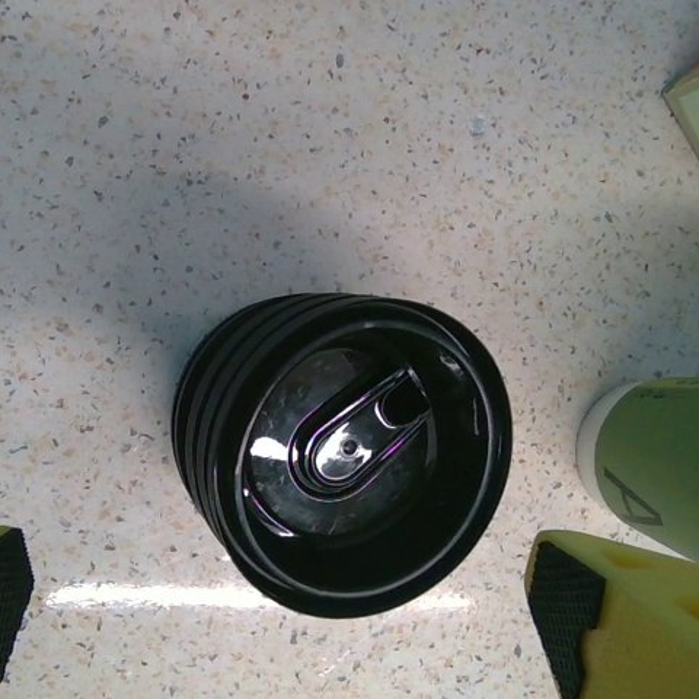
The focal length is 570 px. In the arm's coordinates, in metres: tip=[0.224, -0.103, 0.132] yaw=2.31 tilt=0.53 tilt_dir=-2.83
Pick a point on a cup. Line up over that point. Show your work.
Cup: at (667, 452)
Spot straight below the gripper: (227, 485)
Gap right in the picture: about 0.162 m
Gap up in the picture: about -0.002 m
Picture right, in the arm's axes = (cos(yaw), sin(yaw)) = (cos(2.31), sin(2.31)) = (-0.674, 0.739)
Picture up, in the arm's axes = (-sin(yaw), cos(yaw)) = (-0.739, -0.674)
Move = gap right * picture right + gap up * picture up = 0.162 * (-0.674, 0.739) + (-0.002) * (-0.739, -0.674) = (-0.108, 0.121) m
Target = tip + move = (0.224, -0.103) + (-0.108, 0.121) = (0.116, 0.018) m
Distance to move = sqrt((-0.108)^2 + 0.121^2) = 0.162 m
Lined up already (within 0.02 m)? 0.162 >= 0.02, so no
